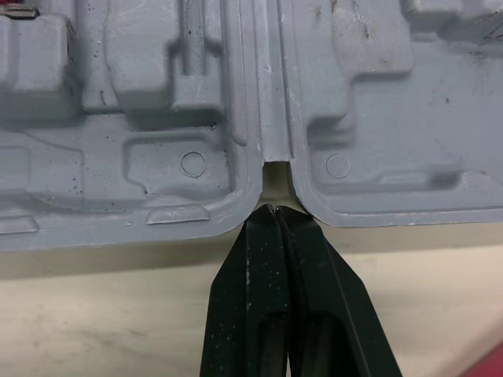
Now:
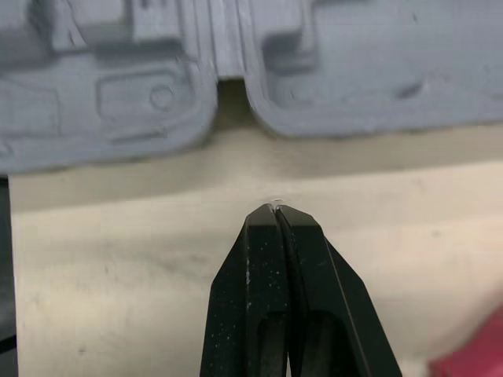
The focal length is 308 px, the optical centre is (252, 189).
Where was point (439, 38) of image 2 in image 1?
[469, 121]
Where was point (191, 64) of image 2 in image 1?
[236, 145]
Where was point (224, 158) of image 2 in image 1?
hidden
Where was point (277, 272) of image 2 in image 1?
on the gripper
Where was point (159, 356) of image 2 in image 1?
out of view
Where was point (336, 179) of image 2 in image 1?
[363, 254]
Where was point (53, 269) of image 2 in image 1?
[66, 341]
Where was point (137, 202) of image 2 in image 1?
[162, 271]
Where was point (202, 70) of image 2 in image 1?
[248, 152]
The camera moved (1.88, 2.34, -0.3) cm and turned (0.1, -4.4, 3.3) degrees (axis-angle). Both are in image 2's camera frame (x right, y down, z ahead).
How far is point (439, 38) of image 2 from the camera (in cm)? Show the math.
Match in image 1: (469, 121)
Lens distortion: small
Corrected for the turn = (469, 121) rotated by (-0.1, 4.4, -3.3) degrees = (502, 104)
Shift in y = 104 - 38 = 66 px
Pixels from centre = 104 - 189 = -85 px
Depth = (focal length · move down - pixels from centre · move ahead) / shift = (308 · 2.34 - (-85) · (-0.3)) / 66 = (720.72 - 25.5) / 66 = 695.22 / 66 = 10.5 cm
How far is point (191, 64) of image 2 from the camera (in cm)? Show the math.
Match in image 1: (236, 145)
Lens distortion: small
Corrected for the turn = (236, 145) rotated by (-0.1, 4.4, -3.3) degrees = (257, 146)
Shift in y = 146 - 64 = 82 px
Pixels from centre = 146 - 189 = -43 px
Depth = (focal length · move down - pixels from centre · move ahead) / shift = (308 · 2.34 - (-43) · (-0.3)) / 82 = (720.72 - 12.9) / 82 = 707.82 / 82 = 8.6 cm
